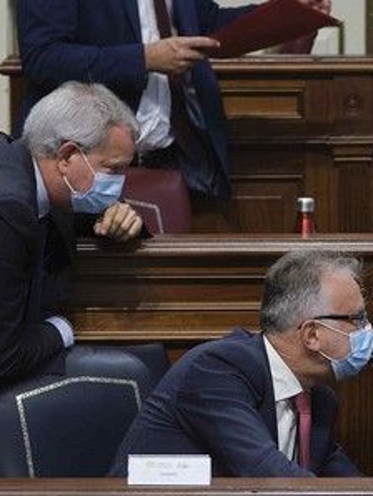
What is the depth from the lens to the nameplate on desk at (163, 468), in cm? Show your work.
Edges: (127, 469), (211, 471)
True span parallel to the image plane ≈ 11.8 cm
Span in the image = √((211 - 127)² + (471 - 469)²) = 84 px
Focal length ≈ 4080 px
Distance = focal length · true span / span in the image = 4080 · 11.8 / 84 = 573.1 cm
